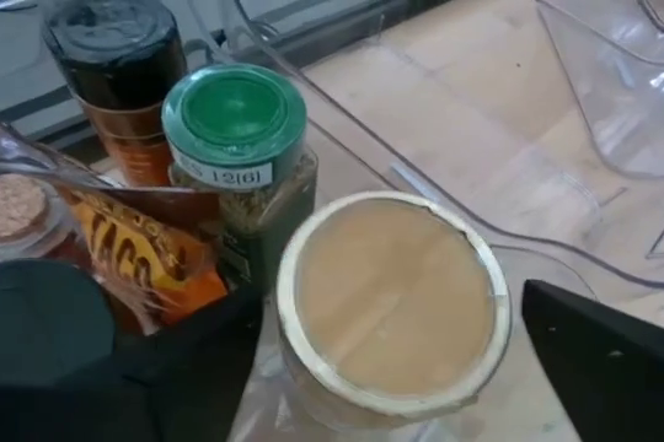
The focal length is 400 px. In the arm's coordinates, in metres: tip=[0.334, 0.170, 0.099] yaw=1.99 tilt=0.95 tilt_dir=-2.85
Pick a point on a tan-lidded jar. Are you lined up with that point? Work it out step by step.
Tan-lidded jar: pixel (394, 306)
Where the gripper would land if lowered vertically: (389, 294)
Error right in the picture ~ -0.001 m
Error up in the picture ~ -0.006 m
Picture right, in the arm's axes = (cos(yaw), sin(yaw)) = (cos(1.99), sin(1.99)) = (-0.407, 0.913)
Picture up, in the arm's axes = (-sin(yaw), cos(yaw)) = (-0.913, -0.407)
Move = error right * picture right + error up * picture up = -0.001 * (-0.407, 0.913) + (-0.006) * (-0.913, -0.407) = (0.006, 0.002) m
Target = tip + move = (0.334, 0.170) + (0.006, 0.002) = (0.340, 0.172) m
Distance to move = sqrt(0.006**2 + 0.002**2) = 0.006 m
Lined up (within 0.02 m)? 0.006 < 0.02, so yes
